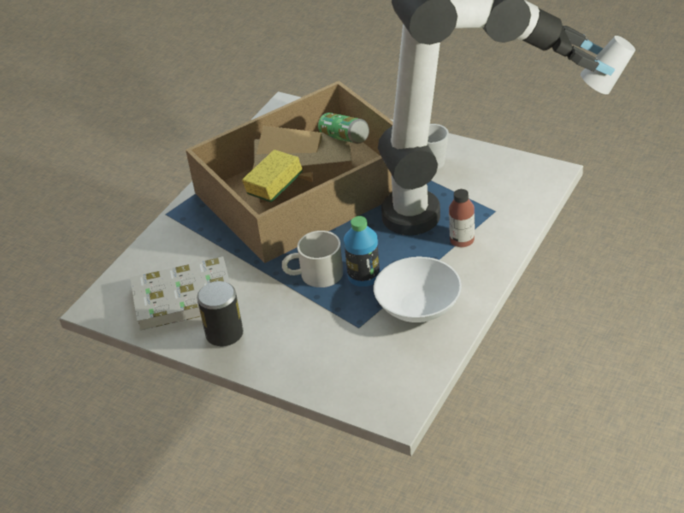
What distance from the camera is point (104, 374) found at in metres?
3.47

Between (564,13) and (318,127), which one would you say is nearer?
(318,127)

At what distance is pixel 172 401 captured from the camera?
3.37 m

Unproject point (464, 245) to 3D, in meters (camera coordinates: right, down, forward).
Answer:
(0.250, -0.022, 2.420)

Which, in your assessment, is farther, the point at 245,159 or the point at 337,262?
the point at 245,159

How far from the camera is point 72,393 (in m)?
3.43

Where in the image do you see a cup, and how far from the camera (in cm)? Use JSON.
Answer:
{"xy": [613, 59], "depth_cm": 236.7}

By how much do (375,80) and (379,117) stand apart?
194.2 centimetres

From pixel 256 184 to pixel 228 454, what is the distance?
1.04m

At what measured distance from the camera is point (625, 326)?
3.44 m

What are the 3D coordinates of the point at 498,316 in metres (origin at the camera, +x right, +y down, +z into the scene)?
(0.465, 0.179, 3.513)

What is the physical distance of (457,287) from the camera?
2.27 meters

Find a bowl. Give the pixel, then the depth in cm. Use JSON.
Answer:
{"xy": [417, 289], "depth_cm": 233.4}

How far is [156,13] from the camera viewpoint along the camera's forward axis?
5.02 metres

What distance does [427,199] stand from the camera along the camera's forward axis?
98.07 inches

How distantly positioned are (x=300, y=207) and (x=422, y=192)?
253 millimetres

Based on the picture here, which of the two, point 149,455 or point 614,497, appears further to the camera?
point 149,455

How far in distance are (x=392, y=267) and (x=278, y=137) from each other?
44.3 centimetres

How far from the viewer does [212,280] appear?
237.4 cm
